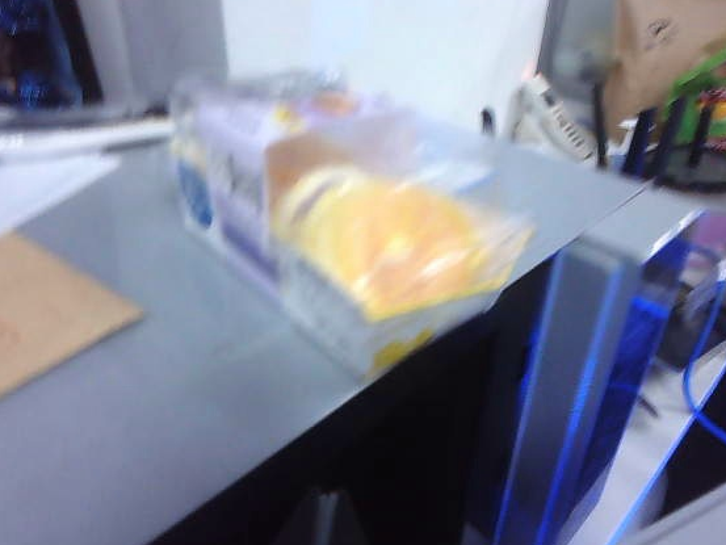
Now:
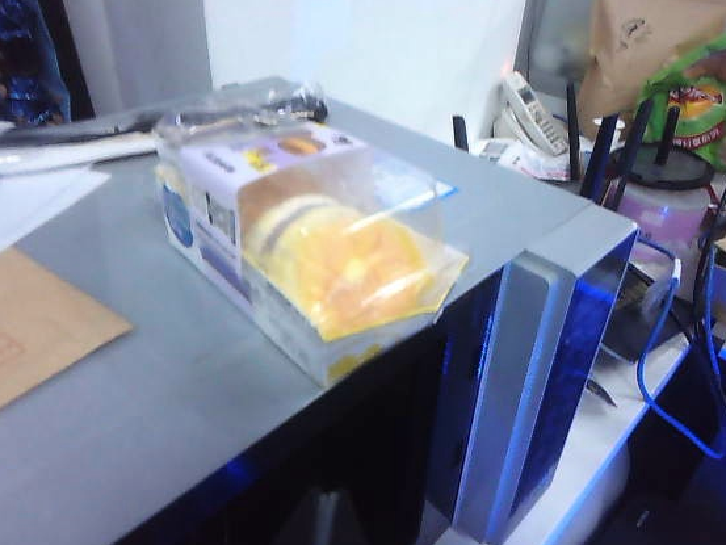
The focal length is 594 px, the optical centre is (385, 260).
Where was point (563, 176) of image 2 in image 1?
hidden
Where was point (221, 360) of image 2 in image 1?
[245, 350]
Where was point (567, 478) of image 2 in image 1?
[612, 496]
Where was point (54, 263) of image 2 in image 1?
[58, 247]
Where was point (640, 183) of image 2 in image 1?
[673, 185]
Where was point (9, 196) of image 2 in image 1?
[12, 180]
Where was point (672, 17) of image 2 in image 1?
[701, 16]
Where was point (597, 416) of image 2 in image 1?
[642, 429]
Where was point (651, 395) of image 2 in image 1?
[697, 407]
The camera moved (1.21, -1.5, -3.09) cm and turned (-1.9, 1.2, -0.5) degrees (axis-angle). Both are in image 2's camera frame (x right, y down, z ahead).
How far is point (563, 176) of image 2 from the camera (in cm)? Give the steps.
Same point in image 1: hidden, so can't triangulate
Estimated depth ≈ 90.0 cm
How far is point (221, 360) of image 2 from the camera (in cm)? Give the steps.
Same point in image 1: (245, 350)
Lens distortion: small
Corrected for the turn = (245, 350) rotated by (1.9, -1.2, 0.5) degrees = (232, 329)
Disparity in y = 329 − 360 = -31 px
Pixels from centre = 329 − 260 = 69 px
Depth = (focal length × move down − pixels from centre × move ahead) ÷ disparity = (594 × (-1.5) − 69 × (-3.09)) ÷ (-31) = (-891 − (-213.21)) ÷ (-31) = -677.79 ÷ (-31) = 21.9 cm
